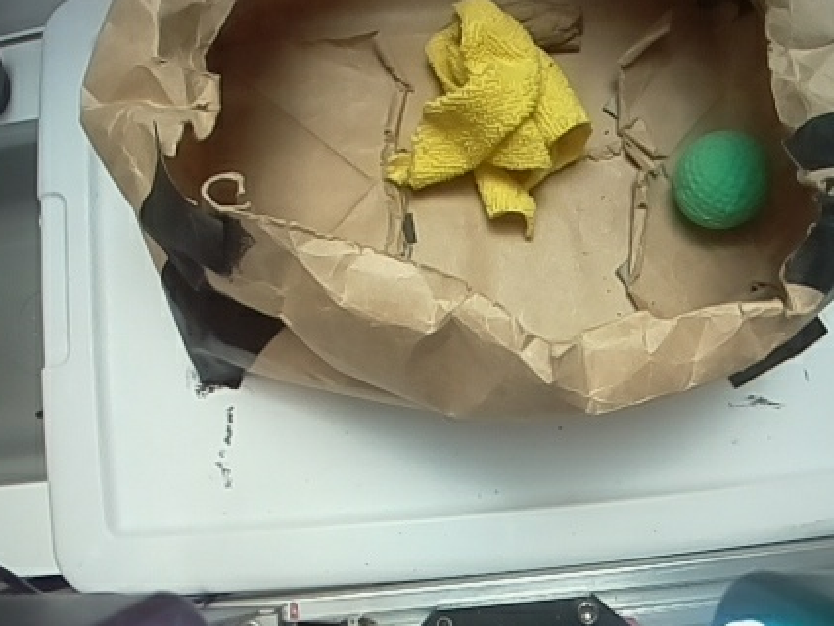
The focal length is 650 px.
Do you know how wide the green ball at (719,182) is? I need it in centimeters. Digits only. 4.0
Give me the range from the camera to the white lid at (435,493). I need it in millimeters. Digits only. 285
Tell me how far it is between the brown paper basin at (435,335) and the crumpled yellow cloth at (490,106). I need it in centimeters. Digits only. 12.0
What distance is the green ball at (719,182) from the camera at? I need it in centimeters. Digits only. 26.3
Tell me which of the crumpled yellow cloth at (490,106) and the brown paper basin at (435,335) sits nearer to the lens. brown paper basin
